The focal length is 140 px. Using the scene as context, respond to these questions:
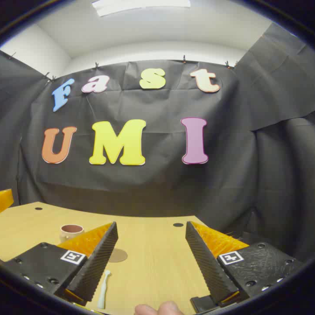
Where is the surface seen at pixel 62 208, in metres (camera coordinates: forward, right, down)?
(0.744, -0.649, 0.392)

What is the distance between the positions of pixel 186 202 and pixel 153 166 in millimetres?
308

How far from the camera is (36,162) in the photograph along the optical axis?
82.9 cm

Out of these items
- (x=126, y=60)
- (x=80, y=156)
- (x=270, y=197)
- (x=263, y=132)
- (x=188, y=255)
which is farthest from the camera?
(x=126, y=60)

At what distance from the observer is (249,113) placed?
29.49 inches

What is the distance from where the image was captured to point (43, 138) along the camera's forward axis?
2.871 ft

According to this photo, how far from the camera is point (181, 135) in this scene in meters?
0.793

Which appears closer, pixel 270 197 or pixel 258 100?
pixel 270 197

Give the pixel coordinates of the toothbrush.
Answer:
(101,297)

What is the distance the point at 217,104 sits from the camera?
79.4 cm

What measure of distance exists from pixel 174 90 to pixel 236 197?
90.6cm

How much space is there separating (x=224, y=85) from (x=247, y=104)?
231 millimetres

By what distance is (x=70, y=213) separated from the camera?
27.00 inches

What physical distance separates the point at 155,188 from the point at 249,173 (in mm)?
562

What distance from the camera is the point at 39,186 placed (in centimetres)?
78.0

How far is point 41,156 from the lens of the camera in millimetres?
838

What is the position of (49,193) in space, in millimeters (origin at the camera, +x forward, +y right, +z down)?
(768, -788, 292)

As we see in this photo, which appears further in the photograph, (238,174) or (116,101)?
(116,101)
